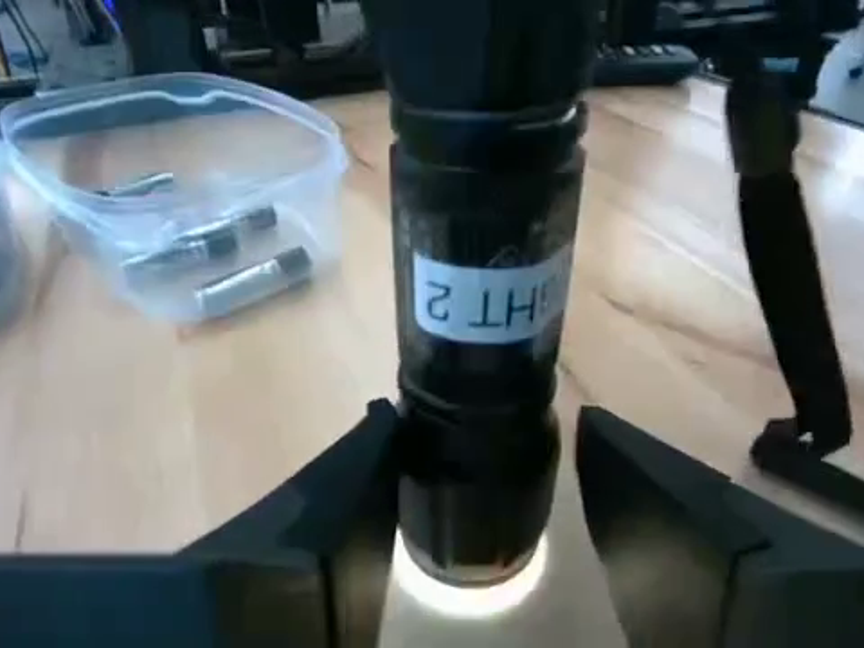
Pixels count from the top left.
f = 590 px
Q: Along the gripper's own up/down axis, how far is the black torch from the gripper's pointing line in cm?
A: Move 6.1 cm up.
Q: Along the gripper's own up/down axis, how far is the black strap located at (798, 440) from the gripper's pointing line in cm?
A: Move 1.7 cm down.
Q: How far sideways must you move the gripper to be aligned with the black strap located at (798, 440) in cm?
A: 7.7 cm right.
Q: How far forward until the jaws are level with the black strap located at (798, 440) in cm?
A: Roughly 2.6 cm.
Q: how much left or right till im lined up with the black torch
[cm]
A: About 0.5 cm left.
